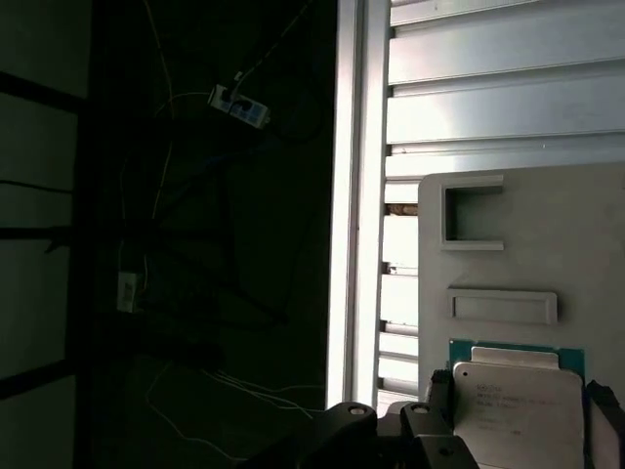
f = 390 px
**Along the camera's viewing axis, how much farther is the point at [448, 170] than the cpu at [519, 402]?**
94mm

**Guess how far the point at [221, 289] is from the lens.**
1200mm

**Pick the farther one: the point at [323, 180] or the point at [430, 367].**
the point at [323, 180]

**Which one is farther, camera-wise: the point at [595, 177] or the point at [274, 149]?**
the point at [274, 149]

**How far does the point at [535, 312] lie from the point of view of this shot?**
206mm

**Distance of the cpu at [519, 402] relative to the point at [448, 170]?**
139mm

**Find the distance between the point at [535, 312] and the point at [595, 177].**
78mm

